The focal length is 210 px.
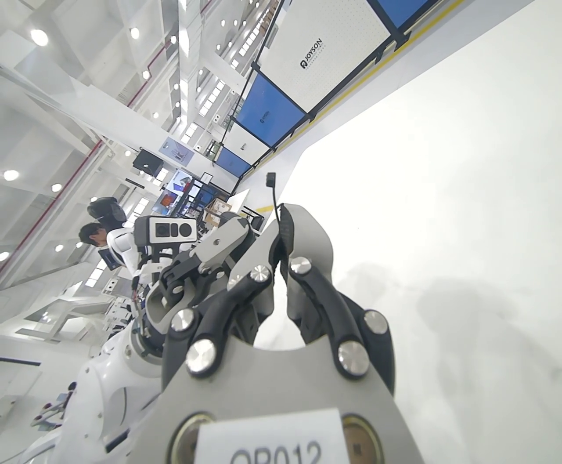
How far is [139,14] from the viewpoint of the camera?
166.87 inches

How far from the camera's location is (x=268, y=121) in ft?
11.014

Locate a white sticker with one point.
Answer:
[268, 435]

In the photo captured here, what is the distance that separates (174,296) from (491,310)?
0.251 meters

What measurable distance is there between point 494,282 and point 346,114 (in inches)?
89.98

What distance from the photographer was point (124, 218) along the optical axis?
156.8 cm

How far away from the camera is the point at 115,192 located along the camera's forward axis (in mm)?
5646

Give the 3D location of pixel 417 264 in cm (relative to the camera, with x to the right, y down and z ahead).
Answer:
(13.9, 4.4, 20.5)

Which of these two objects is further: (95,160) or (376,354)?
(95,160)

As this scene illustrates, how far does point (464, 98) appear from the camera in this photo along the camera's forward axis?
252 millimetres

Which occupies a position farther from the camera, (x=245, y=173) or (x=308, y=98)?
(x=245, y=173)

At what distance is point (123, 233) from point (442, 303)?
1787 mm

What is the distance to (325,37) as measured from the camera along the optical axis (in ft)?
6.578

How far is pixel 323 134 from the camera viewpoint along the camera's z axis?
91.79 inches

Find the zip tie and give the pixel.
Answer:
(273,193)

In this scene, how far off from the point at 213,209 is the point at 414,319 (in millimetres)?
1759

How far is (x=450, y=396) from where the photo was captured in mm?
142

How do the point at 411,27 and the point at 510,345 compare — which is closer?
the point at 510,345

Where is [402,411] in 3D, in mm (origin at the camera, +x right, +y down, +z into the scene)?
(96, 154, 160)
